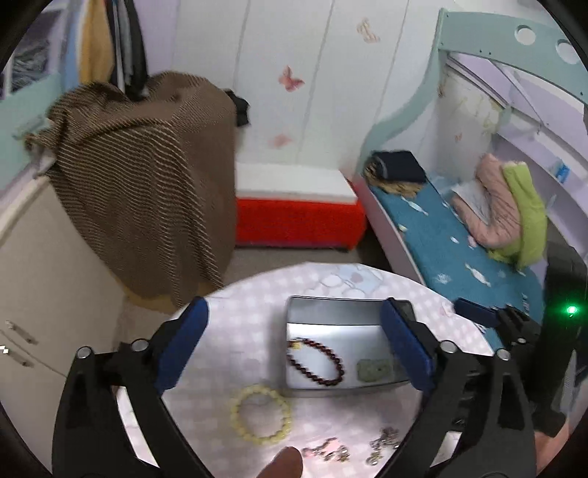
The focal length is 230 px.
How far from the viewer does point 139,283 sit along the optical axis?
2.234 ft

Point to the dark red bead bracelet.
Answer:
(316,362)

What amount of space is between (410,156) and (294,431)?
1.35 metres

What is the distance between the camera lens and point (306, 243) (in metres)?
1.23

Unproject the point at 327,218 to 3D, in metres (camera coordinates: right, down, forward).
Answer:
(0.168, -0.092, 1.127)

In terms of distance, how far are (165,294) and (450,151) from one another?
1881 millimetres

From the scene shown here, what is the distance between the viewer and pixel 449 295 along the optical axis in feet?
2.23

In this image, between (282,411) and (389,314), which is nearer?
(389,314)

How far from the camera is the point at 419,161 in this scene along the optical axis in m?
1.32

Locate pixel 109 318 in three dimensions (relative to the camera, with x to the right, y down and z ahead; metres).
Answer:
(-0.780, 0.347, 0.666)

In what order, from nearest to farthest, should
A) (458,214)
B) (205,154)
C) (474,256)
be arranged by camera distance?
(205,154) → (474,256) → (458,214)

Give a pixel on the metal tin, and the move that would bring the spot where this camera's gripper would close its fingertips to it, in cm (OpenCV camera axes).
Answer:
(331, 320), offset (4.4, 6.5, 12.3)

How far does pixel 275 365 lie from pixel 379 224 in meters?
1.00

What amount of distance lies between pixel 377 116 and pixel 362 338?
1242mm

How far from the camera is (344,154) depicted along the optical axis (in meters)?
1.27

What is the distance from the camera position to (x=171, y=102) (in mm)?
469

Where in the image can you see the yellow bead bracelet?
(262, 416)

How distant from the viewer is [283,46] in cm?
80.1

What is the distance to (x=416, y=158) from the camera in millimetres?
1299

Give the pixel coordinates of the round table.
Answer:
[257, 302]

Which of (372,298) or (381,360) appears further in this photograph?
(372,298)

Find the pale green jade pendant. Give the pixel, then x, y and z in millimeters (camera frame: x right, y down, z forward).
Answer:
(375,370), at (96, 157, 221)
